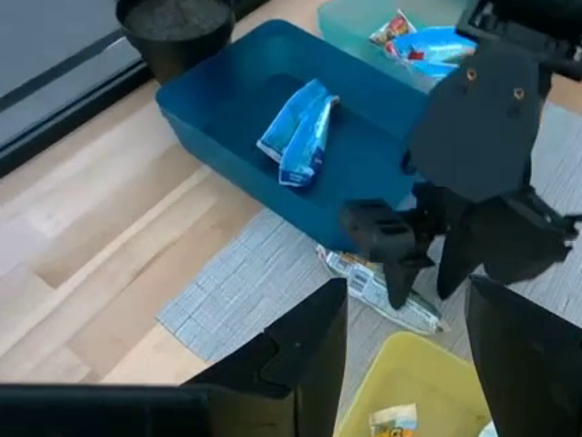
the point at [351, 248] distance from lens (centimetres): 39.2
the point at [306, 358] z-depth (centimetres): 6.6
straight-line distance the point at [390, 355] to the point at [278, 123] (centimetres): 27.2
depth at the point at [278, 123] (centimetres): 48.4
nearer item, the point at [176, 187] vs the point at [486, 339]: point at [486, 339]
